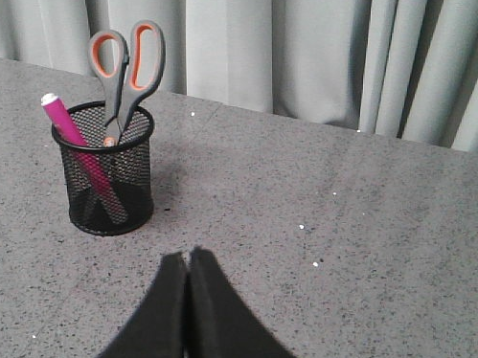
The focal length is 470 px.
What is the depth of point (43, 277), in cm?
38.7
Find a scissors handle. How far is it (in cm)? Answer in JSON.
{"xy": [111, 79], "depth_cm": 42.8}
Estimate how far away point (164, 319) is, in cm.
8.2
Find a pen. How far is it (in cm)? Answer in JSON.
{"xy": [54, 105], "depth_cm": 39.1}
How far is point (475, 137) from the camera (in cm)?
58.2
